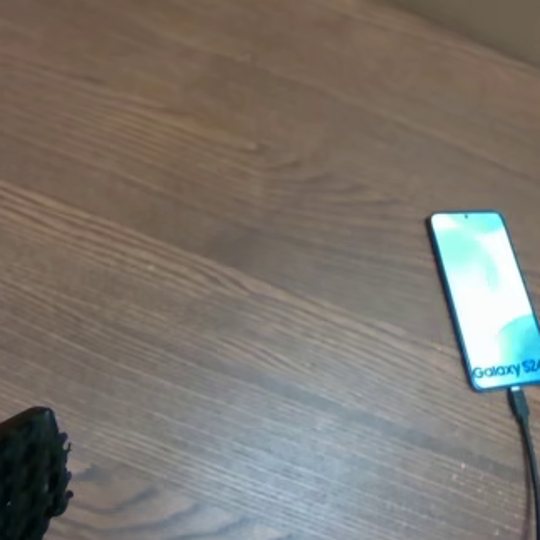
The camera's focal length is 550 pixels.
1. In this wrist-cam shot, is the phone right of the fingers?
Yes.
2. How far must you still advance to be level with the phone? Measure in cm. Round it.
31 centimetres.
